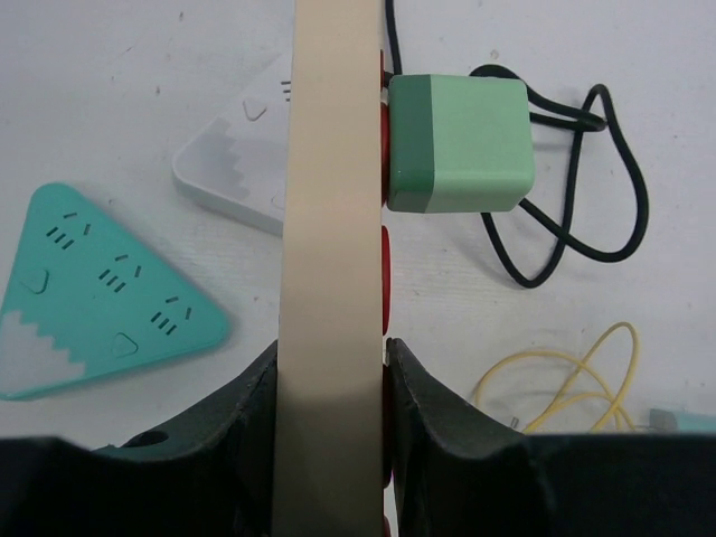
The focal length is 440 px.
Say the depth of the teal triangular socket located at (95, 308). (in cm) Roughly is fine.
26cm
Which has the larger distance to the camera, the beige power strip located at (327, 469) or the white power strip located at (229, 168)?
the white power strip
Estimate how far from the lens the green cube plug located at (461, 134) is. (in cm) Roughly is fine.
13cm
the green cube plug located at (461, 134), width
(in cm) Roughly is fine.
4cm
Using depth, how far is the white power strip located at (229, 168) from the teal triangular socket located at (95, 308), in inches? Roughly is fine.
5in
